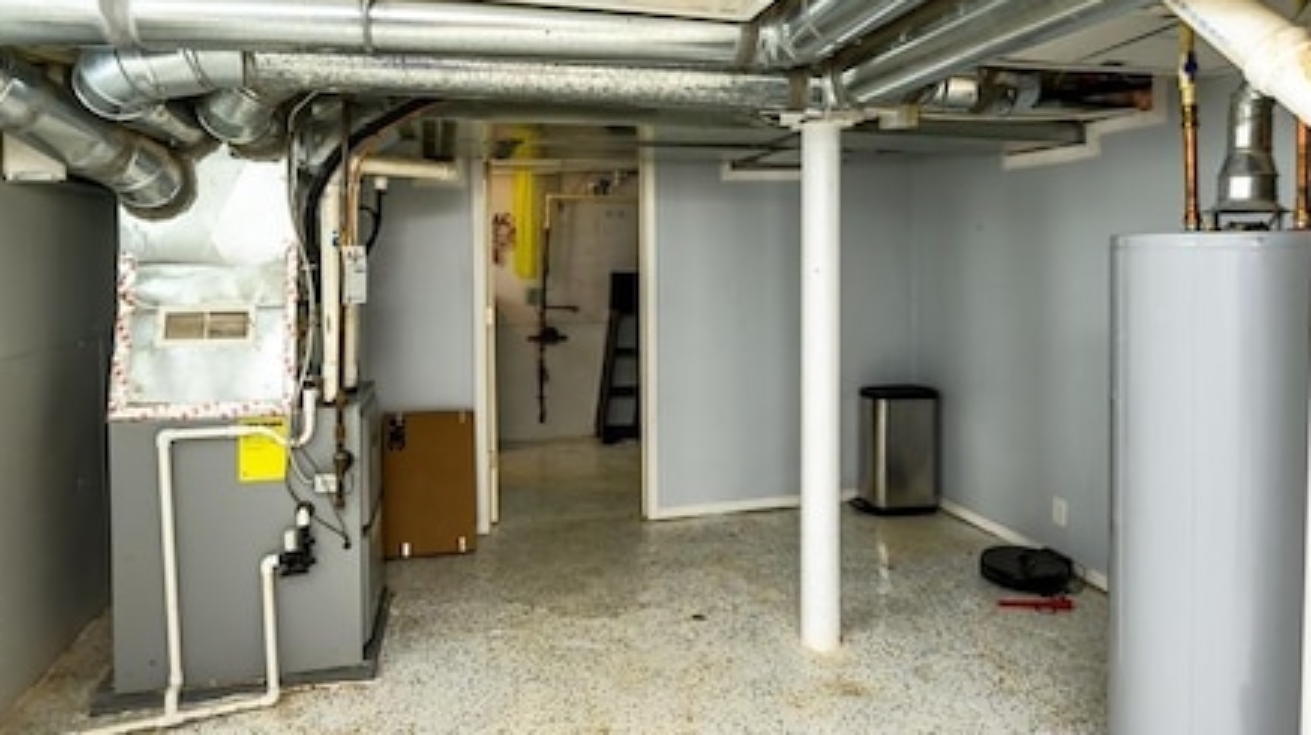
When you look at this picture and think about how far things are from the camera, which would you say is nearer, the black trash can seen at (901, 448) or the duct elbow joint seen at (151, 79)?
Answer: The duct elbow joint
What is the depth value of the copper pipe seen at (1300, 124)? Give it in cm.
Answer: 173 cm
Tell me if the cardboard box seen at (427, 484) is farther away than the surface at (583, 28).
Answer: Yes
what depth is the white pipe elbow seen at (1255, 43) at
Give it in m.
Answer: 1.64 m
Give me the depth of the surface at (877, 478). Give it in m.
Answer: 4.12 m
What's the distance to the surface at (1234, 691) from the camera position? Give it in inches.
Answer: 69 in
